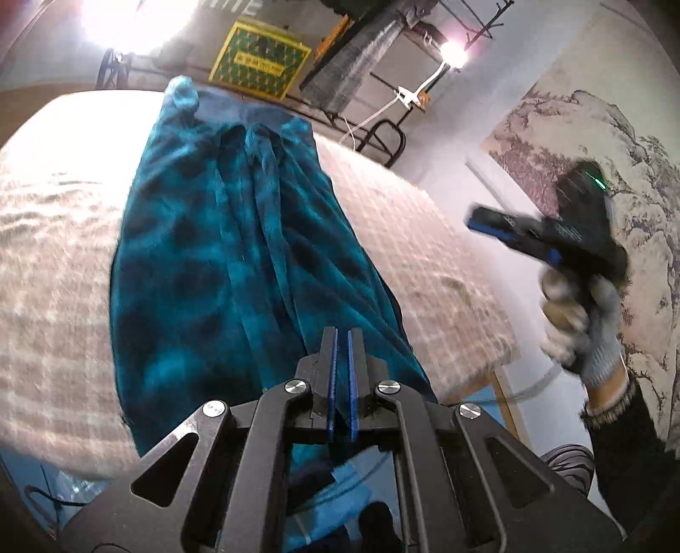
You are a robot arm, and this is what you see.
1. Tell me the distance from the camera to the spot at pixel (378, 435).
3 in
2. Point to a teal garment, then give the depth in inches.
(238, 255), 9 in
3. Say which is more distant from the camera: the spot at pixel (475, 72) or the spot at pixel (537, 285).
the spot at pixel (475, 72)
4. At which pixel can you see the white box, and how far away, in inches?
white box not found
